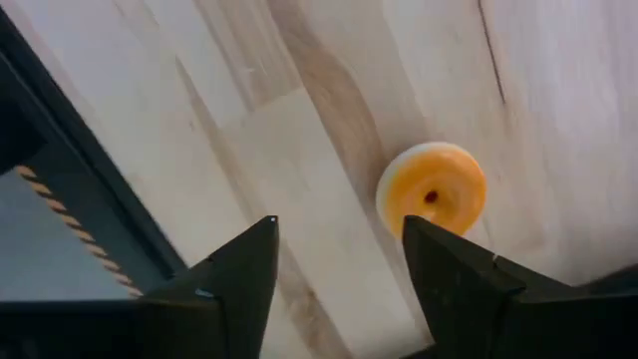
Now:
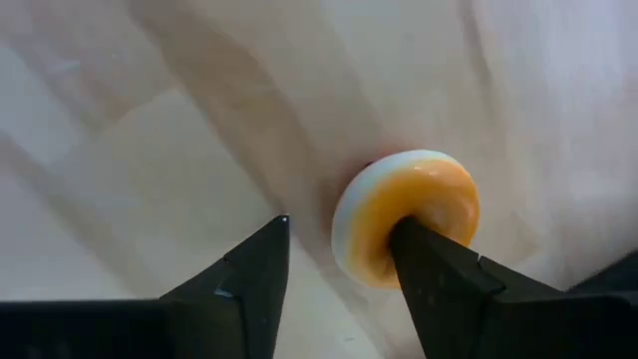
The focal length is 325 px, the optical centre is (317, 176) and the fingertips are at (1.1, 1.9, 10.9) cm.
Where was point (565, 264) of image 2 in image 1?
[573, 262]
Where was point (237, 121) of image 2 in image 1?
[334, 111]
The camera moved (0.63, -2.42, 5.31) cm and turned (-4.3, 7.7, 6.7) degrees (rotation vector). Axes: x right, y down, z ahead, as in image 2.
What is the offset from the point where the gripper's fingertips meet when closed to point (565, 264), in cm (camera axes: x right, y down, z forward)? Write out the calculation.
In image 1: (573, 262)
Lens distortion: small
Corrected for the turn = (573, 262) rotated by (4.3, -7.7, -6.7) degrees = (512, 205)
Disparity in y = 205 − 264 = -59 px
Pixels from centre = 205 − 176 = 29 px
Depth = (focal length × move down − pixels from centre × move ahead) ÷ disparity = (325 × (-2.42) − 29 × 5.31) ÷ (-59) = (-786.5 − 153.99) ÷ (-59) = -940.49 ÷ (-59) = 15.9 cm
Right of the camera ≈ 12.3 cm
Down from the camera ≈ 4.4 cm
Offset = (right, down, depth) − fingertips = (12.3, 4.4, 15.9) − (1.1, 1.9, 10.9) = (11.2, 2.5, 5.0) cm
Is that point where the fingertips would close? no
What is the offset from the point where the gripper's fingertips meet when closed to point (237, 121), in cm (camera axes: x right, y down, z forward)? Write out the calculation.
In image 1: (334, 111)
Lens distortion: small
Corrected for the turn = (334, 111) rotated by (4.3, -7.7, -6.7) degrees = (281, 86)
Disparity in x = 281 − 237 = 44 px
Pixels from centre = 281 − 317 = -36 px
Depth = (focal length × move right − pixels from centre × move ahead) ÷ disparity = (325 × 0.63 − (-36) × 5.31) ÷ 44 = (204.75 − (-191.16)) ÷ 44 = 395.91 ÷ 44 = 9.0 cm
Right of the camera = (x − centre x) × depth ÷ focal length = (237 − 317) × 9.0 ÷ 325 = -2.2 cm
Down from the camera = (y − centre y) × depth ÷ focal length = (121 − 176) × 9.0 ÷ 325 = -1.5 cm
Offset = (right, down, depth) − fingertips = (-2.2, -1.5, 9.0) − (1.1, 1.9, 10.9) = (-3.3, -3.4, -1.9) cm
Is that point where the fingertips would close? no
